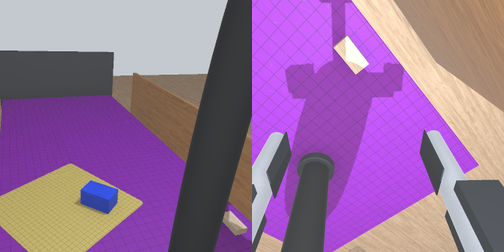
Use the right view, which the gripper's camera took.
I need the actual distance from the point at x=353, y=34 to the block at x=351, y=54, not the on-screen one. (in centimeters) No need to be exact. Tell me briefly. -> About 4 cm.
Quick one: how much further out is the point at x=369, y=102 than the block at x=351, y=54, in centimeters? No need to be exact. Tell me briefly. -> Around 7 cm deeper.
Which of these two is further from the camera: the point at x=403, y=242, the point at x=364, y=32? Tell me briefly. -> The point at x=403, y=242, I'd say.
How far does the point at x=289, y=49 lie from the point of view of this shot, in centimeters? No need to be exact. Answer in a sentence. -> The camera is 40 cm from the point at x=289, y=49.
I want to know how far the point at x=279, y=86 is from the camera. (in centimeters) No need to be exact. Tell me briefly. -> 43 cm or so.
